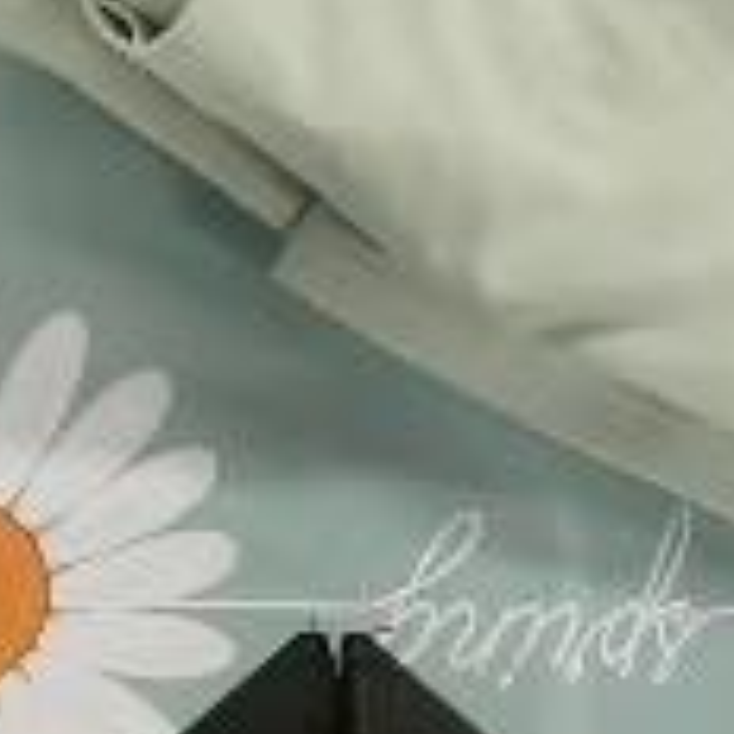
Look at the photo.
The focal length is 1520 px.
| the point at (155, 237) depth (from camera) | 32 cm |
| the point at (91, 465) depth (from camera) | 31 cm |
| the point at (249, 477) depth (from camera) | 33 cm |
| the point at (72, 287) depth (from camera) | 31 cm |
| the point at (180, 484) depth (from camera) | 32 cm |
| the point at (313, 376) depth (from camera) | 33 cm |
